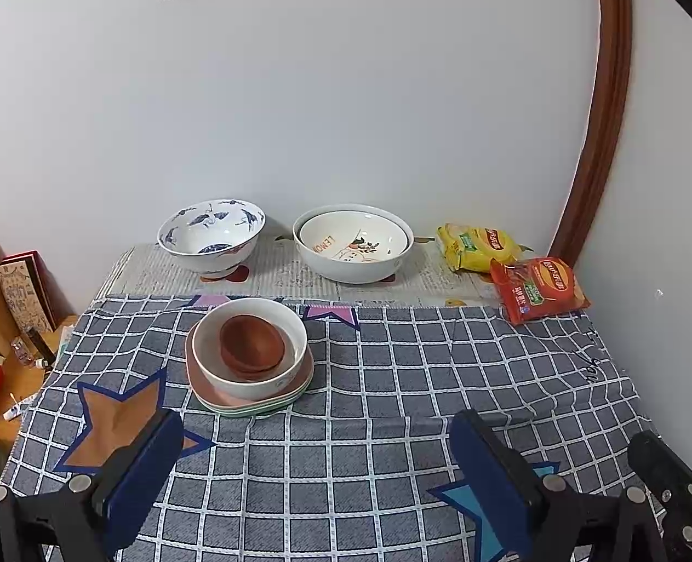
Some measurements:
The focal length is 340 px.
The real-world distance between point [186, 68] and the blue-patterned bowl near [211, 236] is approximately 31.6 centimeters.
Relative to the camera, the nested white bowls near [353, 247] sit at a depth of 60.5 centimeters.
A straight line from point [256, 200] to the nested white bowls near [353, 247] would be 20.1 centimeters long.
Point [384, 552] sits 23.3 centimeters from the camera.
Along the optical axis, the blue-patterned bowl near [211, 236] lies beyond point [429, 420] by 23.2 centimeters.
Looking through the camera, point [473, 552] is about 23.0 centimeters away.
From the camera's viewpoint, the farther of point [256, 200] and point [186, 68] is point [256, 200].
